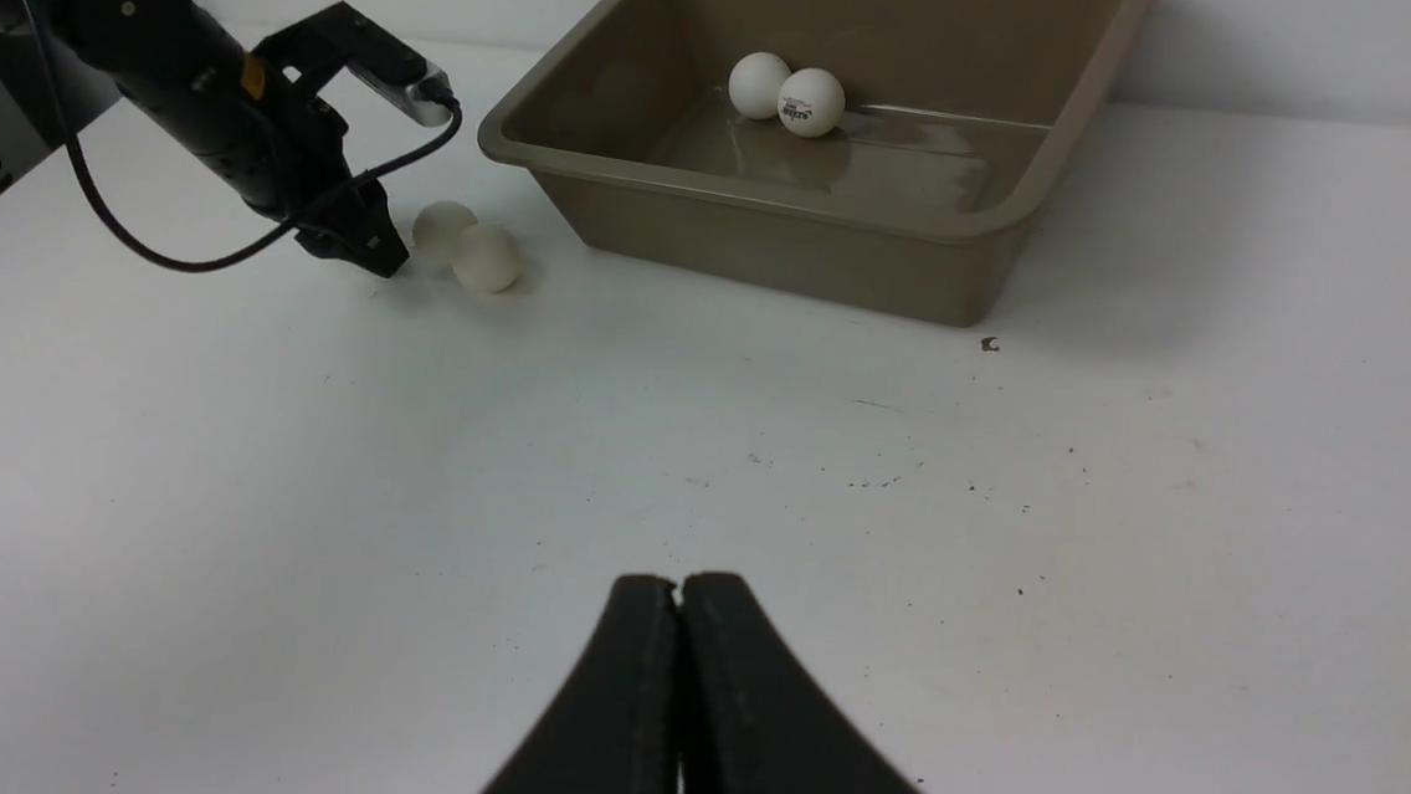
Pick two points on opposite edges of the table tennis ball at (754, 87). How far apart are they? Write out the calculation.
Real span: about 4.0 cm
Endpoints: (746, 115), (766, 52)
Span in pixels = sqrt((766 - 746)^2 + (115 - 52)^2) = 66 px
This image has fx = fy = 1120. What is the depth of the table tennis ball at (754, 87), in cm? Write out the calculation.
Distance from the camera = focal length * real span / span in pixels = 1120 * 4.0 / 66 = 67.9 cm
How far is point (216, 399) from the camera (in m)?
0.652
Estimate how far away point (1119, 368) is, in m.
0.516
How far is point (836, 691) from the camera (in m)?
0.439
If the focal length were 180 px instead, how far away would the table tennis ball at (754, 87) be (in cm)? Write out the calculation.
Distance from the camera = focal length * real span / span in pixels = 180 * 4.0 / 66 = 10.9 cm
